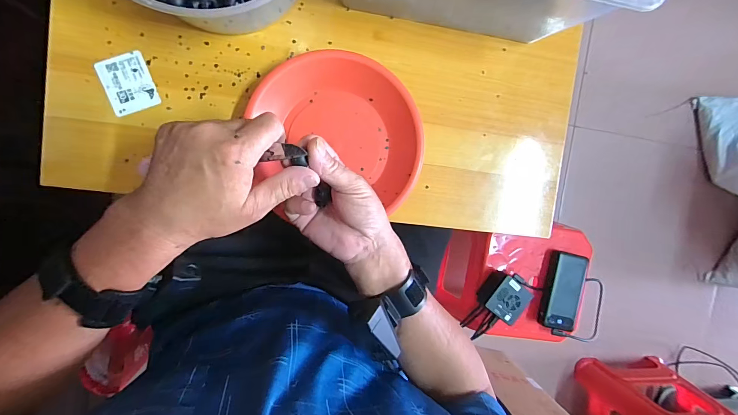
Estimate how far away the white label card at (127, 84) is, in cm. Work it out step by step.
Opposite edges: (116, 56), (138, 111)
True span ~ 6.6 cm
Span in pixels = sqrt((138 - 116)**2 + (111 - 56)**2) = 59 px
Focal length ~ 340 px
Distance from the camera = focal length * true span / span in pixels = 340 * 6.6 / 59 = 38.0 cm
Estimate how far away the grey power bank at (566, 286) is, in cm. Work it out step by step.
Opposite edges: (569, 253), (551, 330)
True span ~ 16.3 cm
Span in pixels = sqrt((569 - 551)**2 + (330 - 253)**2) = 79 px
Distance from the camera = focal length * true span / span in pixels = 340 * 16.3 / 79 = 70.2 cm
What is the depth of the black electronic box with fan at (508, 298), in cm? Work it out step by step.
Opposite edges: (485, 280), (525, 309)
True span ~ 9.9 cm
Span in pixels = sqrt((525 - 485)**2 + (309 - 280)**2) = 49 px
Distance from the camera = focal length * true span / span in pixels = 340 * 9.9 / 49 = 68.7 cm
